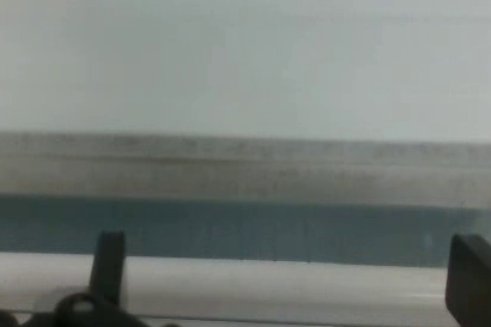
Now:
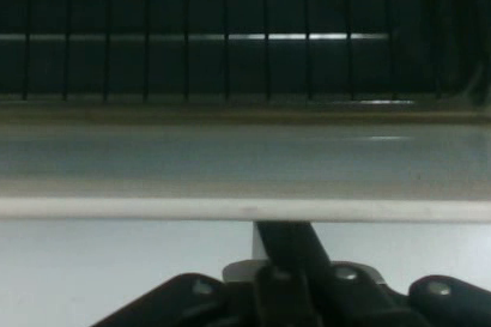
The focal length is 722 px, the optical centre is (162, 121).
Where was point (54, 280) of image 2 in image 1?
out of view
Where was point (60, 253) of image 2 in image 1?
out of view
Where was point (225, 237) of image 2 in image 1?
out of view
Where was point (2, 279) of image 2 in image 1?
out of view
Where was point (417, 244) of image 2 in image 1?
out of view
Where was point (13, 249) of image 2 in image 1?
out of view
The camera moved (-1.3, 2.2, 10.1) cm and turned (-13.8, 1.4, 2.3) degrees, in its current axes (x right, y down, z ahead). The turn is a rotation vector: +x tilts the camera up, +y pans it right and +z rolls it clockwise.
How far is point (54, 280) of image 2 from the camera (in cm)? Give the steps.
Match in image 1: out of view, so can't triangulate
Depth ≈ 42.1 cm
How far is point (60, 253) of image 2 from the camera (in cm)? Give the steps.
Match in image 1: out of view, so can't triangulate
Depth ≈ 42.6 cm
